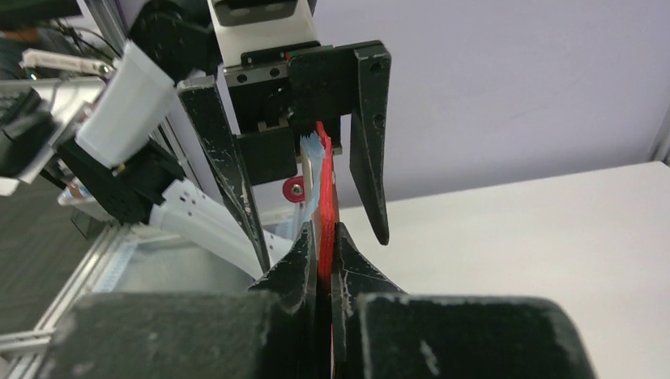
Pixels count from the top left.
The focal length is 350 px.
Query: Work out how far pixel column 150, row 79 is from the camera's viewpoint. Roughly is fine. Write numbers in words.
Result: thirty-two centimetres
Query: closest to cam between pixel column 538, row 242 and pixel column 34, row 223?
Result: pixel column 538, row 242
Query: Pixel column 366, row 165 from pixel column 34, row 223, distance? Roughly is fine. Write numbers in words.
Result: three hundred one centimetres
Query: How far do you reckon pixel column 335, row 99 is from pixel column 450, row 120? Roughly is fine. Write numbers in words.
Result: fifty-four centimetres
Query: What distance is pixel column 335, row 99 from the camera at? Roughly is fine. Write numbers in words.
Result: twenty-three centimetres
Query: I'd like to know which is nearer the camera: pixel column 450, row 120 or pixel column 540, row 290.
Result: pixel column 540, row 290
Query: distance pixel column 150, row 79 and pixel column 540, row 290
Roughly is fine. Write numbers in words.
Result: sixty-one centimetres
Query: How much distance separates the camera from pixel column 366, row 165? Roughly is fine. Write numbers in words.
Result: twenty-three centimetres
